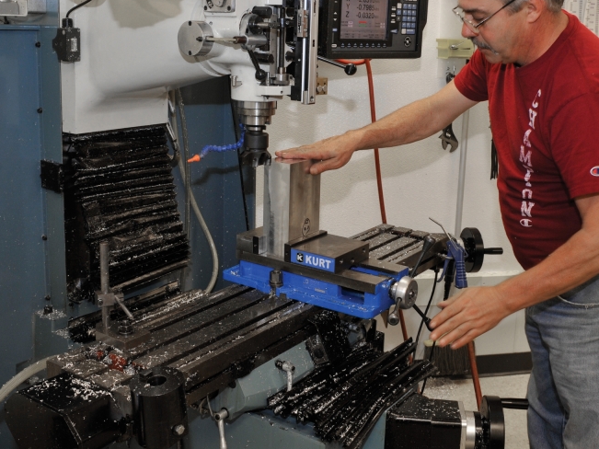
Q: Does the spot at pixel (363,0) lie farther from the camera than the man's eyeglasses located at (486,19)?
A: Yep
Q: Does the spot at pixel (341,93) lie farther from the camera than the spot at pixel (33,178)?
A: Yep
Q: How far from the camera would you say the red t-shirt located at (563,138) is (metres)? Leave out the unit.
A: 2.23
Q: Report the point-to-point distance between the spot at pixel (143,145) and the red t-shirt located at (563,138). Answer in metres. Leave out the unit.
A: 0.93
Q: Distance of the spot at pixel (143,145) from the lens (metres)? Leave out the unit.
A: 2.53
